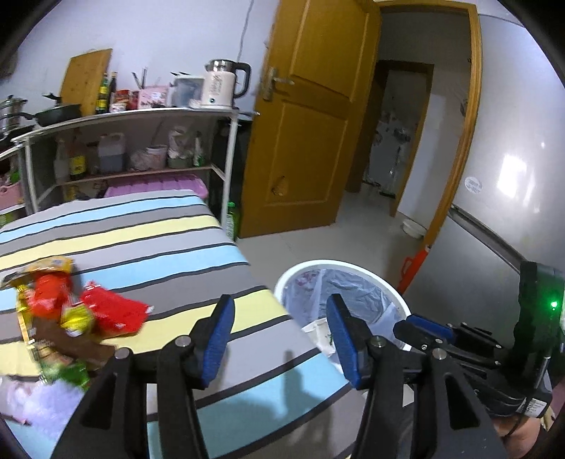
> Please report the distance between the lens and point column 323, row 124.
It's 114.2 centimeters away.
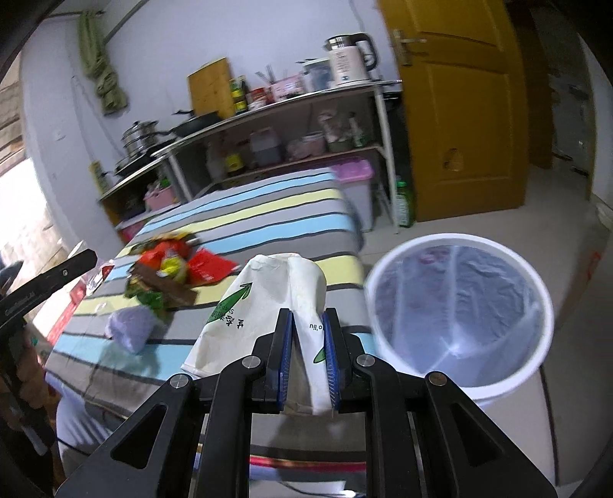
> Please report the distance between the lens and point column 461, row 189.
It's 98.7 centimeters away.
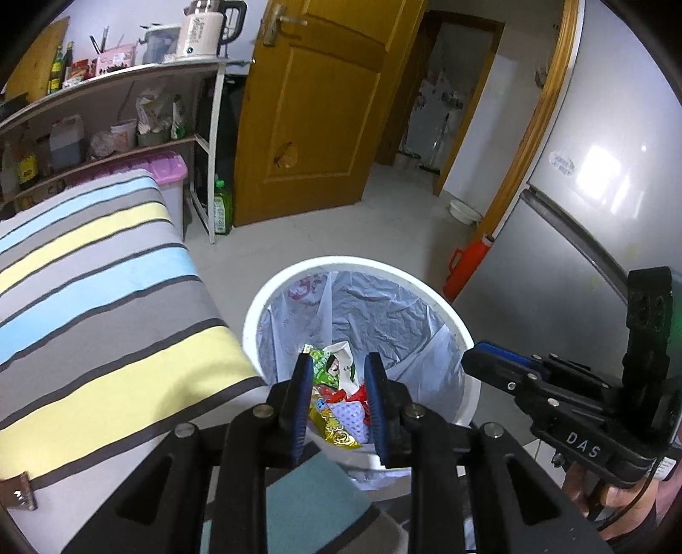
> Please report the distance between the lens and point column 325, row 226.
It's 128.4 centimeters away.
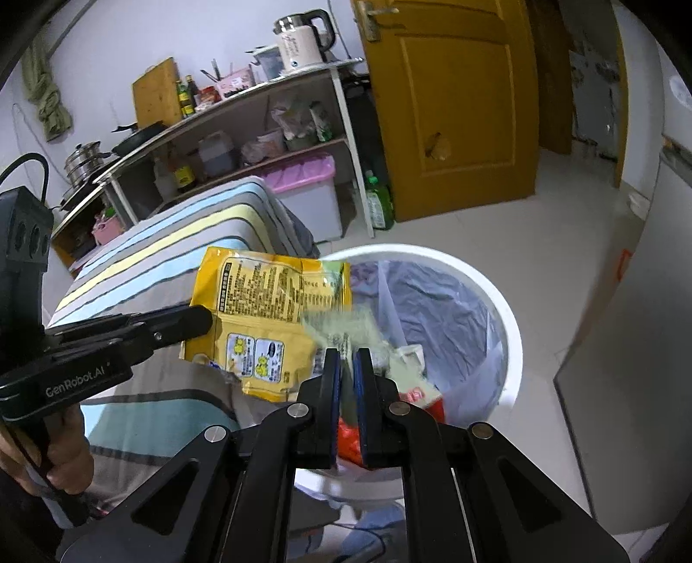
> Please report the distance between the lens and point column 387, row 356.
It's 13.9 centimeters away.
